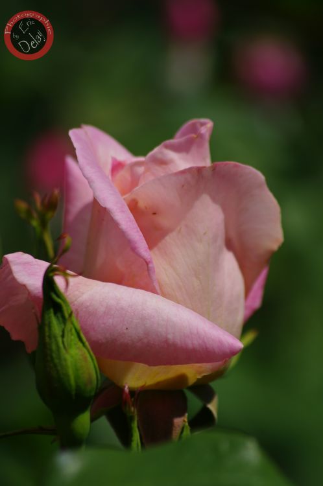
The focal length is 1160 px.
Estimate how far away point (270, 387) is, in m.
0.628
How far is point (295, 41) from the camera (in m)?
0.964
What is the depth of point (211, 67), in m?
0.965
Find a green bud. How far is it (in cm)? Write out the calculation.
Pixel: (64, 365)
Opposite edges: (50, 265), (76, 445)
Size in the image = √((76 − 50)² + (445 − 265)²) = 182 px
Physical size ≈ 4.1 cm
Distance = focal length × physical size / size in the image = 1160 × 4.1 / 182 = 26.1 cm
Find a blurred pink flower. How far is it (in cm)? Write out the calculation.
Pixel: (270, 67)
Opposite edges: (234, 54), (305, 79)
Size in the image = √((305 − 234)² + (79 − 54)²) = 75 px
Physical size ≈ 5.9 cm
Distance = focal length × physical size / size in the image = 1160 × 5.9 / 75 = 91.3 cm
